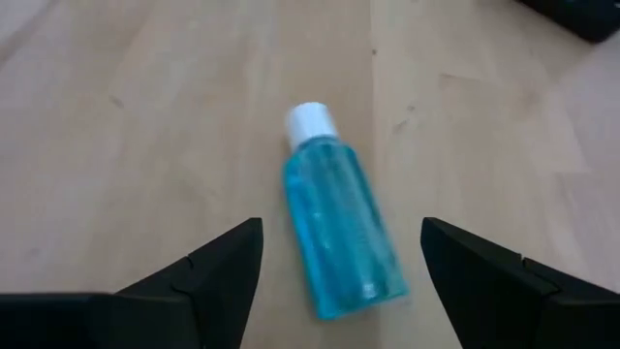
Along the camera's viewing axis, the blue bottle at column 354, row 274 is 12 centimetres out.
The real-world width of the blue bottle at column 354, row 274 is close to 4 centimetres.
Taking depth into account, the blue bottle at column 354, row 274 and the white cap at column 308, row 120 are 7 centimetres apart.
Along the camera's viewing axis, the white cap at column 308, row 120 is 15 centimetres out.
